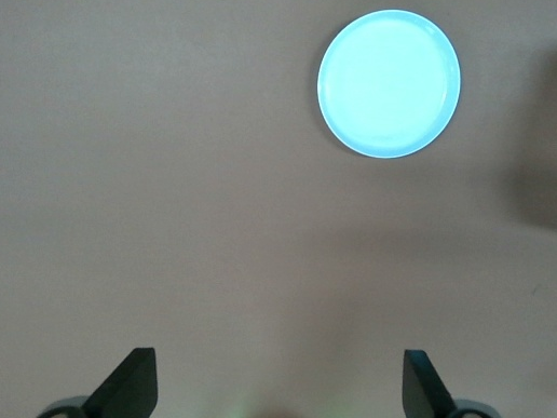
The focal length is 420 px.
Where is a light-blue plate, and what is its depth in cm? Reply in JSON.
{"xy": [390, 70], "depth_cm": 55.0}
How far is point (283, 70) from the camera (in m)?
0.555
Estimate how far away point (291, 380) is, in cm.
68.0
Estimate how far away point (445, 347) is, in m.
0.664
